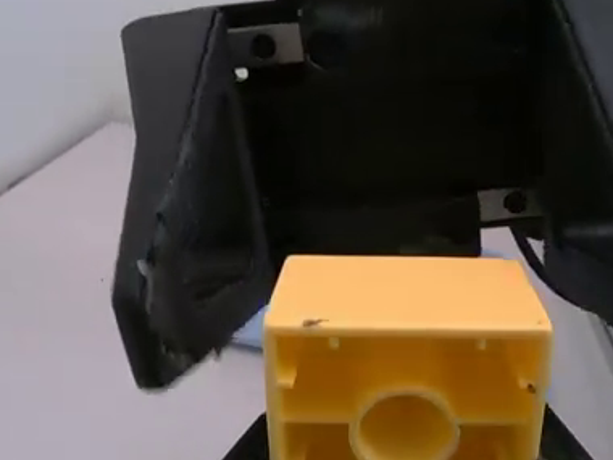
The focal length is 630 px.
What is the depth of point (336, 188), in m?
0.149
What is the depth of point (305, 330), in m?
0.069
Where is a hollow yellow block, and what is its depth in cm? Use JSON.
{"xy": [408, 362], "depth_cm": 7.2}
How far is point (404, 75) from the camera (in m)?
0.139
